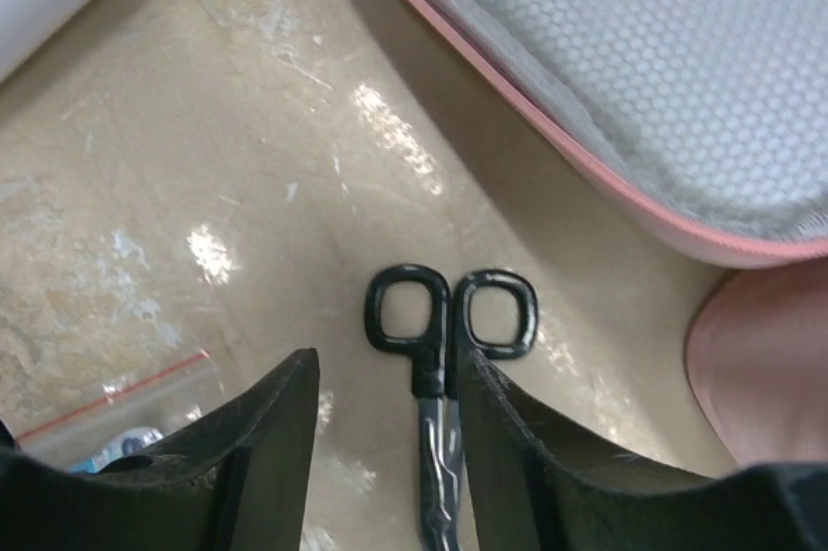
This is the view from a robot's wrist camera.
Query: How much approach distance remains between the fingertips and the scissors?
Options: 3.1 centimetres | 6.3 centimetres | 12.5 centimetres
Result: 3.1 centimetres
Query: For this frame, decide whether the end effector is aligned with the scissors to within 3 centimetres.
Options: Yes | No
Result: No
